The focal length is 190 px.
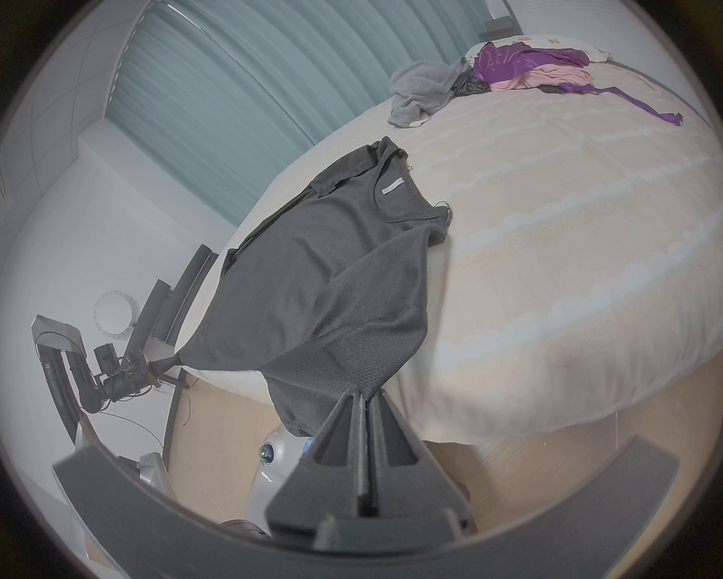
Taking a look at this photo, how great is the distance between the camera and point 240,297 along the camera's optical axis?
1.116 ft

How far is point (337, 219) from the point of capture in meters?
0.261

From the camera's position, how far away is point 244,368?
0.743 ft

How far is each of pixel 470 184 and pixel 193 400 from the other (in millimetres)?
2322

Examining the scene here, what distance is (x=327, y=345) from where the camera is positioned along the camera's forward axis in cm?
13.7

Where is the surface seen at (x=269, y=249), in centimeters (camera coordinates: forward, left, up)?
(36.9, 18.5, 8.0)

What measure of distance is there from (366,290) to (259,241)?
430 millimetres

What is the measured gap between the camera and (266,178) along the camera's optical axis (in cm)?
172.6

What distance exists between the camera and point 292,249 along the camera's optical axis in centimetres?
29.4

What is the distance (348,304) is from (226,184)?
2514mm

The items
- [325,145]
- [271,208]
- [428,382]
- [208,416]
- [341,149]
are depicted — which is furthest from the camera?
[208,416]

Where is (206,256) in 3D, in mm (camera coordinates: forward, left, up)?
(1905, 1809, 391)

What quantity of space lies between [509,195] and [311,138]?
1.803 m

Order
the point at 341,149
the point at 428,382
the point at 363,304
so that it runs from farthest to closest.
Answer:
the point at 341,149 > the point at 363,304 > the point at 428,382

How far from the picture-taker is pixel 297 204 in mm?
426

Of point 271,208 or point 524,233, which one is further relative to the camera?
point 271,208

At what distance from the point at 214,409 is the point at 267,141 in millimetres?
2198

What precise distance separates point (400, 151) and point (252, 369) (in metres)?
0.376

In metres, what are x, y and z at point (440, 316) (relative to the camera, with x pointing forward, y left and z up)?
(0.125, -0.053, -0.018)

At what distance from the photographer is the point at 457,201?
167 millimetres

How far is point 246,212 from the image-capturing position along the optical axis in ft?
6.989

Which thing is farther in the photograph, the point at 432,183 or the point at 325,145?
the point at 325,145

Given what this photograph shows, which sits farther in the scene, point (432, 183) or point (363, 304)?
point (432, 183)
